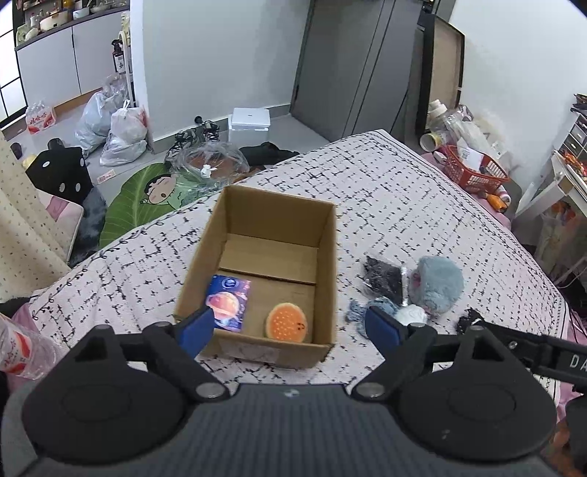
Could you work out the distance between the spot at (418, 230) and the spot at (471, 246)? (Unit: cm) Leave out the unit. 13.7
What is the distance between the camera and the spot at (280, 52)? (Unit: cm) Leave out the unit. 124.6
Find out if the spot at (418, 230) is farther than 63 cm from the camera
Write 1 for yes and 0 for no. 0
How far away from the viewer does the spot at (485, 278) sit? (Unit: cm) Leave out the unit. 42.8
